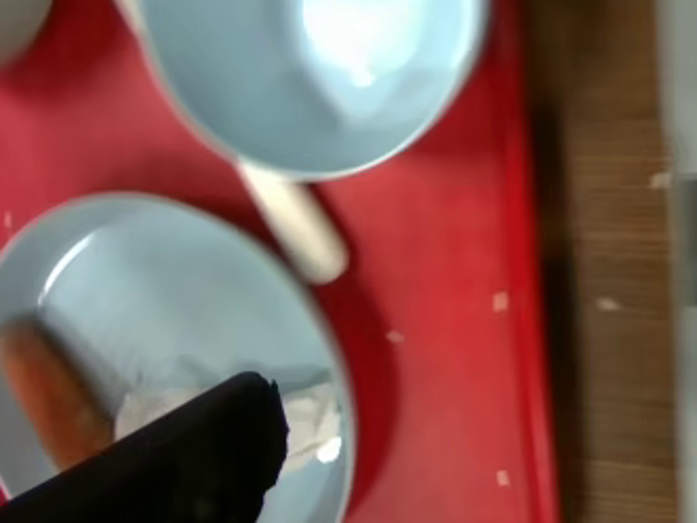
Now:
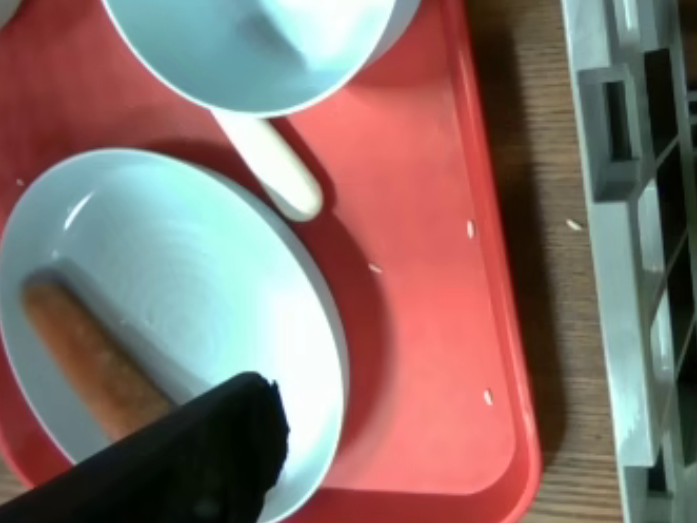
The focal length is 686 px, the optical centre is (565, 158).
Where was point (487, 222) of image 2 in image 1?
[523, 297]
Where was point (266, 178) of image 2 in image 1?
[288, 238]
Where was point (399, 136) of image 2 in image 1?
[434, 202]
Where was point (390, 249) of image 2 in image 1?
[413, 318]
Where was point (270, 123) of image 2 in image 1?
[301, 183]
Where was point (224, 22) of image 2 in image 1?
[262, 72]
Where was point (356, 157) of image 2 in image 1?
[386, 220]
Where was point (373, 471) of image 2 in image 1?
out of view
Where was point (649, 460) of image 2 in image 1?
out of view
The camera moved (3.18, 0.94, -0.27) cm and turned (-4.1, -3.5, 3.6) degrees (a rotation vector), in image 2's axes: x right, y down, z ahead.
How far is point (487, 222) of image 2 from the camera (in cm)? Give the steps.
Match in image 1: (523, 297)
Lens distortion: small
With the camera's turn undone = (523, 297) rotated by (4.1, 3.5, -3.6) degrees = (572, 247)
Shift in x = 572 − 487 = 85 px
Pixels from centre = 572 − 565 = 7 px
Depth = (focal length × move right − pixels from centre × move ahead) ÷ shift = (686 × 3.18 − 7 × (-0.27)) ÷ 85 = (2181.48 − (-1.89)) ÷ 85 = 2183.37 ÷ 85 = 25.7 cm
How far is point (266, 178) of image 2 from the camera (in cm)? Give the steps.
Match in image 1: (288, 238)
Lens distortion: small
With the camera's turn undone = (288, 238) rotated by (4.1, 3.5, -3.6) degrees = (341, 203)
Shift in x = 341 − 266 = 75 px
Pixels from centre = 341 − 565 = -224 px
Depth = (focal length × move right − pixels from centre × move ahead) ÷ shift = (686 × 3.18 − (-224) × (-0.27)) ÷ 75 = (2181.48 − 60.48) ÷ 75 = 2121 ÷ 75 = 28.3 cm
